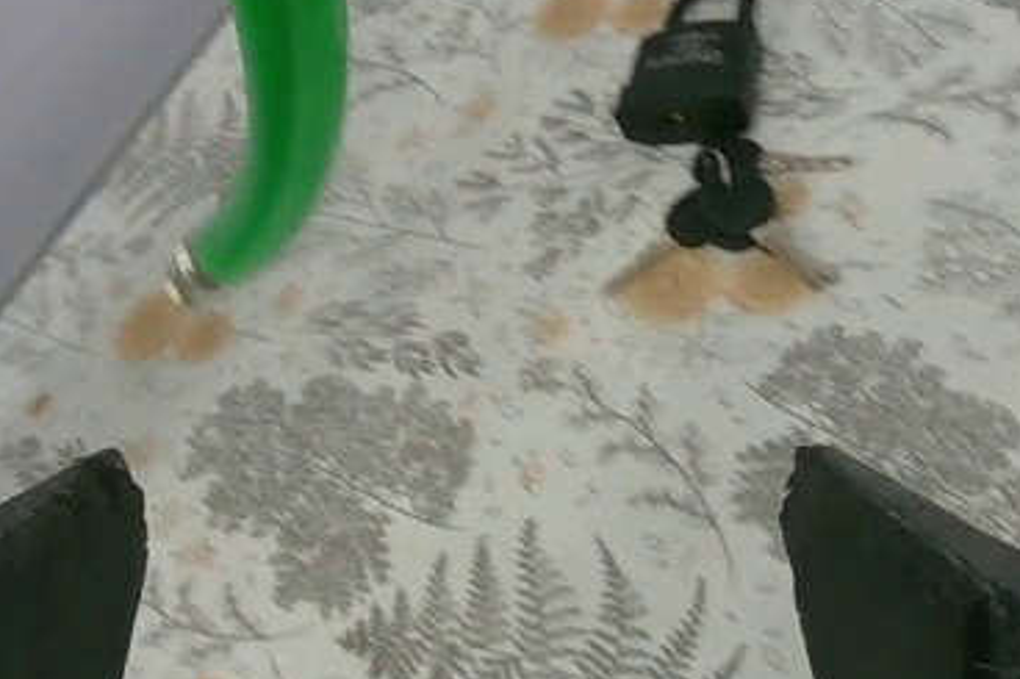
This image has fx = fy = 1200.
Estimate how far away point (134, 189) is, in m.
0.689
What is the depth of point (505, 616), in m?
0.434
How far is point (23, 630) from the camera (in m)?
0.110
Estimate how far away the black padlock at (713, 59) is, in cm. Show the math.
Physical size ≈ 5.3 cm
Edges: (636, 59), (760, 59)
Size in the image = 760 - 636 = 124 px
Depth = focal length · physical size / size in the image = 1200 · 5.3 / 124 = 51.3 cm
